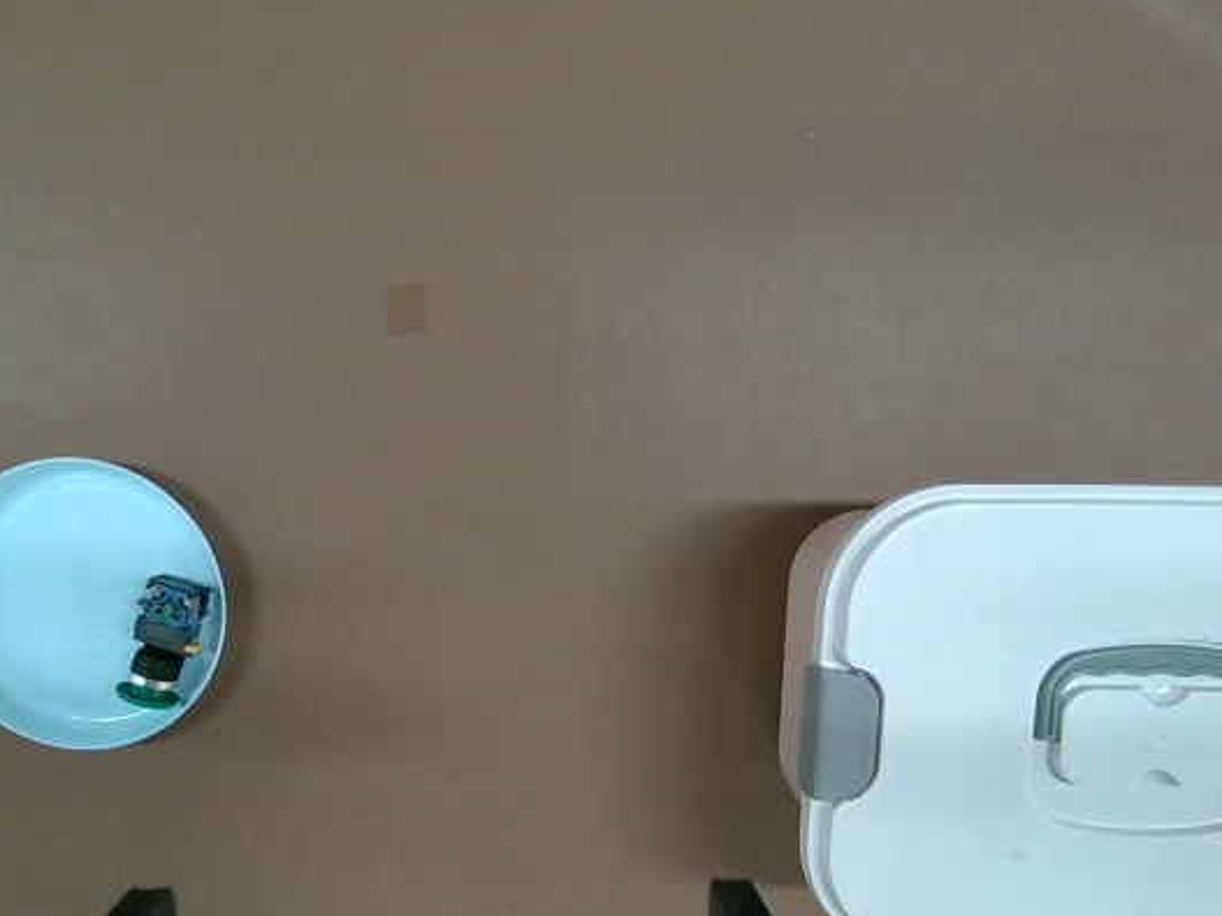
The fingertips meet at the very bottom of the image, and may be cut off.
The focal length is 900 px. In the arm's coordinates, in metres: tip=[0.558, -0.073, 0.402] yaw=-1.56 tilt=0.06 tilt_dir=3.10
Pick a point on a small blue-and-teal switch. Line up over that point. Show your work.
Small blue-and-teal switch: pixel (168, 636)
Where the gripper would land: (492, 559)
Error right in the picture ≈ -0.197 m
Error up in the picture ≈ -0.038 m
Picture right, in the arm's axes = (cos(yaw), sin(yaw)) = (cos(-1.56), sin(-1.56)) = (0.011, -1.000)
Picture up, in the arm's axes = (-sin(yaw), cos(yaw)) = (1.000, 0.011)
Move = error right × picture right + error up × picture up = -0.197 × (0.011, -1.000) + (-0.038) × (1.000, 0.011) = (-0.040, 0.197) m
Target = tip + move = (0.558, -0.073) + (-0.040, 0.197) = (0.518, 0.124) m
Length of the move = √((-0.040)² + 0.197²) = 0.201 m
Already lined up (within 0.02 m)? 0.201 ≥ 0.02, so no
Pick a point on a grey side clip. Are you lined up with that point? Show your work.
Grey side clip: pixel (838, 731)
Where the gripper would land: (492, 559)
Error right in the picture ≈ 0.165 m
Error up in the picture ≈ -0.062 m
Picture right, in the arm's axes = (cos(yaw), sin(yaw)) = (cos(-1.56), sin(-1.56)) = (0.011, -1.000)
Picture up, in the arm's axes = (-sin(yaw), cos(yaw)) = (1.000, 0.011)
Move = error right × picture right + error up × picture up = 0.165 × (0.011, -1.000) + (-0.062) × (1.000, 0.011) = (-0.060, -0.166) m
Target = tip + move = (0.558, -0.073) + (-0.060, -0.166) = (0.498, -0.239) m
Length of the move = √((-0.060)² + (-0.166)²) = 0.177 m
Lined up (within 0.02 m)? 0.177 ≥ 0.02, so no
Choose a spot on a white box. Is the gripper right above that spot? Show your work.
White box: pixel (963, 689)
Where the gripper would land: (492, 559)
Error right in the picture ≈ 0.227 m
Error up in the picture ≈ -0.043 m
Picture right, in the arm's axes = (cos(yaw), sin(yaw)) = (cos(-1.56), sin(-1.56)) = (0.011, -1.000)
Picture up, in the arm's axes = (-sin(yaw), cos(yaw)) = (1.000, 0.011)
Move = error right × picture right + error up × picture up = 0.227 × (0.011, -1.000) + (-0.043) × (1.000, 0.011) = (-0.041, -0.227) m
Target = tip + move = (0.558, -0.073) + (-0.041, -0.227) = (0.517, -0.300) m
Length of the move = √((-0.041)² + (-0.227)²) = 0.231 m
Lined up (within 0.02 m)? 0.231 ≥ 0.02, so no
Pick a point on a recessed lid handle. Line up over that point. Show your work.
Recessed lid handle: pixel (1148, 662)
Where the gripper would land: (492, 559)
Error right in the picture ≈ 0.318 m
Error up in the picture ≈ -0.032 m
Picture right, in the arm's axes = (cos(yaw), sin(yaw)) = (cos(-1.56), sin(-1.56)) = (0.011, -1.000)
Picture up, in the arm's axes = (-sin(yaw), cos(yaw)) = (1.000, 0.011)
Move = error right × picture right + error up × picture up = 0.318 × (0.011, -1.000) + (-0.032) × (1.000, 0.011) = (-0.029, -0.318) m
Target = tip + move = (0.558, -0.073) + (-0.029, -0.318) = (0.529, -0.391) m
Length of the move = √((-0.029)² + (-0.318)²) = 0.319 m
Already lined up (within 0.02 m)? 0.319 ≥ 0.02, so no
